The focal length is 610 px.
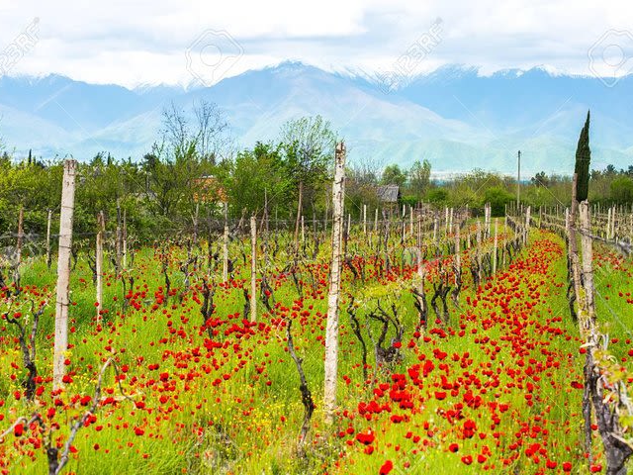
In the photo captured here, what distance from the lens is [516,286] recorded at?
459 inches

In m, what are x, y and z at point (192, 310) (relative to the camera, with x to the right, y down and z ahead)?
(-2.22, 1.30, 10.92)

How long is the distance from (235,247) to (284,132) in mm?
29968

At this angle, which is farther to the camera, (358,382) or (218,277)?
(218,277)

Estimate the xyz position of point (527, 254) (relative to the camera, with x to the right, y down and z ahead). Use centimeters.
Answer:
(741, 61, 2157)

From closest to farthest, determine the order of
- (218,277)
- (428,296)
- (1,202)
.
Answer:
(428,296), (218,277), (1,202)

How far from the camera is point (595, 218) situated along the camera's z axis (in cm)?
4828

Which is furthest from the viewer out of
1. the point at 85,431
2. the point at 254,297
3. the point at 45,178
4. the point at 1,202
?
the point at 45,178

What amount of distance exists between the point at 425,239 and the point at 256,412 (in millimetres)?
19884

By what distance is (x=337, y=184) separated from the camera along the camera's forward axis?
6.97 m

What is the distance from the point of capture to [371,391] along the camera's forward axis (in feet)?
22.9

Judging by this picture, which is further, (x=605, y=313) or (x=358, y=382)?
(x=605, y=313)

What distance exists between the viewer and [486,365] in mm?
6863

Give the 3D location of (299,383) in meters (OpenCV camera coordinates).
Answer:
(-0.22, 1.85, 7.77)

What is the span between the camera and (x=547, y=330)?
31.1 feet

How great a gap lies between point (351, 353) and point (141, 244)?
20.5 m

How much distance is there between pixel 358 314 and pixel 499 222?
52.9 meters

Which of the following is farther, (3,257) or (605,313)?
(3,257)

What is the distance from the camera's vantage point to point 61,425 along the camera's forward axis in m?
5.31

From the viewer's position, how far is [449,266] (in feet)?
50.1

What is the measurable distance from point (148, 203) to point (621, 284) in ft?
77.7

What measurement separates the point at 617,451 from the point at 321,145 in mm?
46022

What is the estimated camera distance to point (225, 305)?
460 inches
